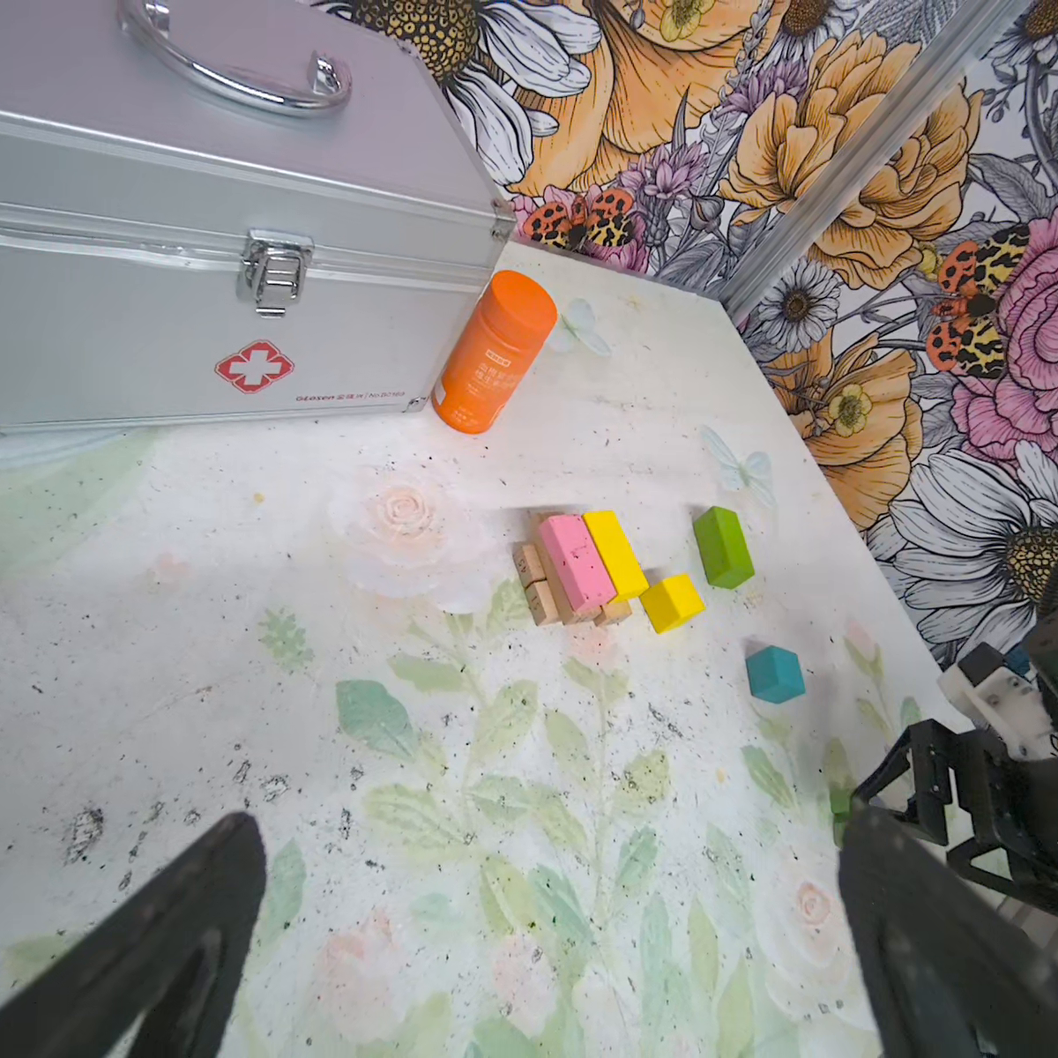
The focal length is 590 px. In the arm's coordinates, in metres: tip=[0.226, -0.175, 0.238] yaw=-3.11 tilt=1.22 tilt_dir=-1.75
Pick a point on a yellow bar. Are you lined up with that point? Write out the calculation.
Yellow bar: pixel (615, 554)
Where the gripper would land if lowered straight down: (277, 974)
Error right in the image ≈ 0.153 m
Error up in the image ≈ 0.221 m
Image right, in the arm's axes = (cos(yaw), sin(yaw)) = (cos(-3.11), sin(-3.11)) = (-1.000, -0.032)
Image up, in the arm's axes = (-sin(yaw), cos(yaw)) = (0.032, -1.000)
Move = error right × image right + error up × image up = 0.153 × (-1.000, -0.032) + 0.221 × (0.032, -1.000) = (-0.146, -0.226) m
New position = tip + move = (0.226, -0.175) + (-0.146, -0.226) = (0.080, -0.401) m
Length of the move = √((-0.146)² + (-0.226)²) = 0.269 m
Lined up (within 0.02 m)? 0.269 ≥ 0.02, so no
